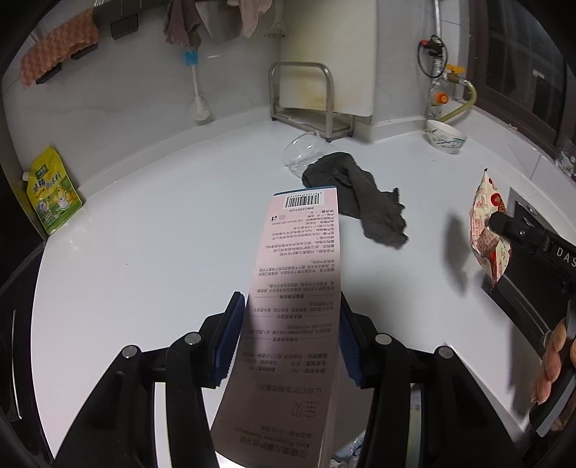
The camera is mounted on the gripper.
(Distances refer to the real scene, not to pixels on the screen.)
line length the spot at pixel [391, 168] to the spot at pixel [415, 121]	30.2cm
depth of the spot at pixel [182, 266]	22.3cm
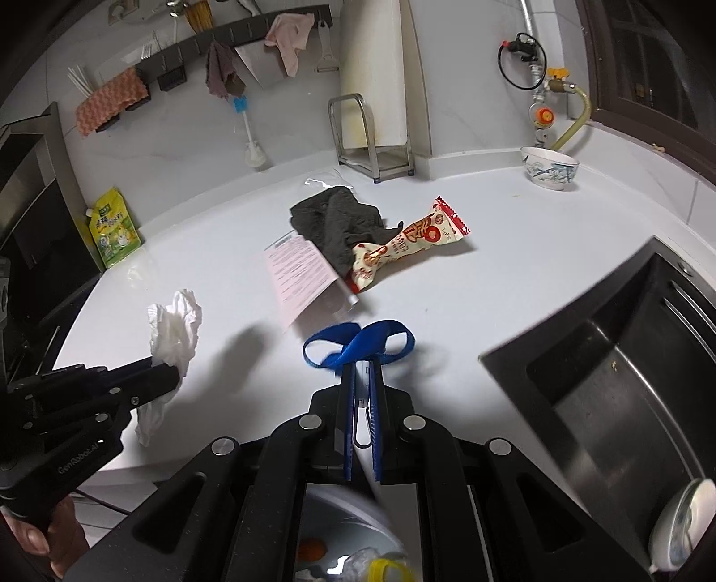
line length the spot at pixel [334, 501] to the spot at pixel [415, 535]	4.7cm
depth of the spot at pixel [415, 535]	9.9cm
